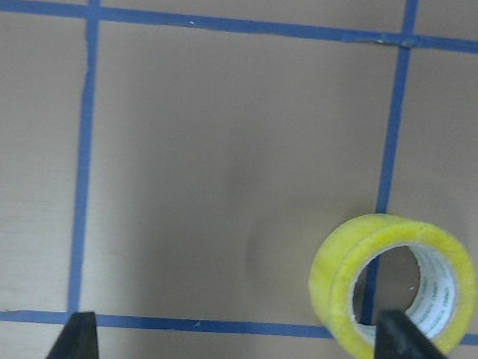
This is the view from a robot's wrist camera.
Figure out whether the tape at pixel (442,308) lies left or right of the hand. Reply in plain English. Relative to my fingers, the tape at pixel (442,308) is on my right.
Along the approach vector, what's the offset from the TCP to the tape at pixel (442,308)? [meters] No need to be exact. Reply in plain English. The gripper's remaining advance to be level with the tape at pixel (442,308) is 0.18 m.
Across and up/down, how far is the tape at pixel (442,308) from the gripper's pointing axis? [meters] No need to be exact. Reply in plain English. The in-plane displacement from the gripper axis to the tape at pixel (442,308) amounts to 0.16 m to the right and 0.07 m down.
